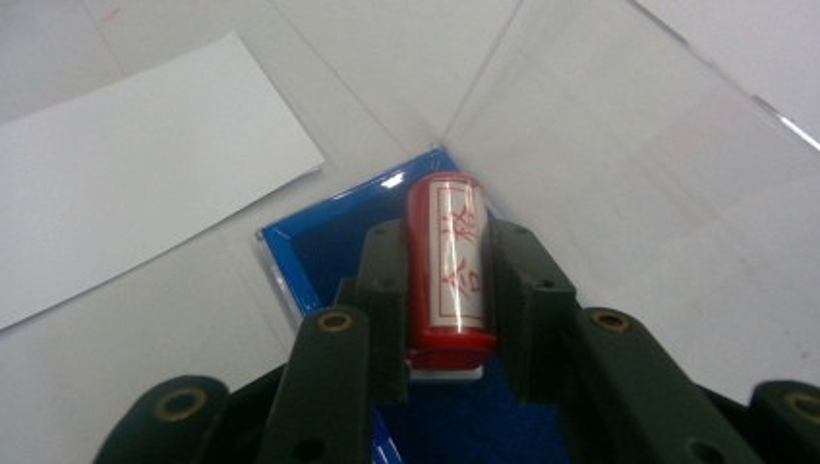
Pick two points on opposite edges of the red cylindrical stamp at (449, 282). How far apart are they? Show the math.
Actual span ~ 4.4 cm
Endpoints: (448, 172), (451, 368)
Span in pixels = sqrt((451 - 448)**2 + (368 - 172)**2) = 196 px
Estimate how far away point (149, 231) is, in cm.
17.5
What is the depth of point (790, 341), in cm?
16.5
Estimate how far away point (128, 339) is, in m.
0.155
